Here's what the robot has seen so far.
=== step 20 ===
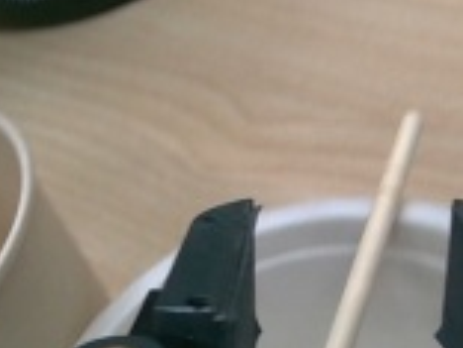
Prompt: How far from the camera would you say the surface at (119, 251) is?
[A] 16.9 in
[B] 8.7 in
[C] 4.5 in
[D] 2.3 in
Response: [B]

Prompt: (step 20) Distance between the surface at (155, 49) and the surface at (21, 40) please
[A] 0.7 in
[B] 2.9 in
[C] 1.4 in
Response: [B]

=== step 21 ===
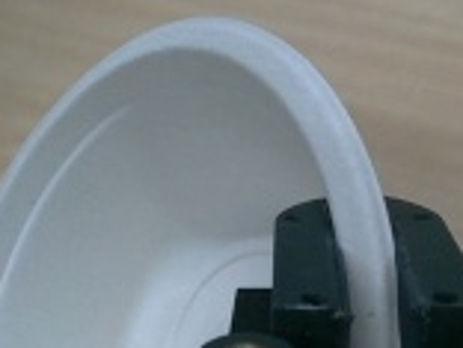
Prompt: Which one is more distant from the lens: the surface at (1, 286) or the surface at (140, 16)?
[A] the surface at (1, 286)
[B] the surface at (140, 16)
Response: [B]

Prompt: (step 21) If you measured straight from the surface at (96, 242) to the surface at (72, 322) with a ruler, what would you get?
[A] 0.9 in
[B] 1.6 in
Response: [A]

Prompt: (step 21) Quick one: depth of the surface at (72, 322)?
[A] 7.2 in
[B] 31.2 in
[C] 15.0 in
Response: [A]

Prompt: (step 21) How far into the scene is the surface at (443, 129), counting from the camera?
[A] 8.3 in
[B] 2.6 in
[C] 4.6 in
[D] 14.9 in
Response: [A]

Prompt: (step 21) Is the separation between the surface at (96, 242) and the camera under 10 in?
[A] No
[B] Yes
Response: [B]

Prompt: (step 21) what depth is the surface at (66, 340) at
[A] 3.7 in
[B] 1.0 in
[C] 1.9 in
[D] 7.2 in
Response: [D]

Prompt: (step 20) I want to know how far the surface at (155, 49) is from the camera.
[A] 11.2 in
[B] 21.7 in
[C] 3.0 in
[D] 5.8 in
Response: [A]

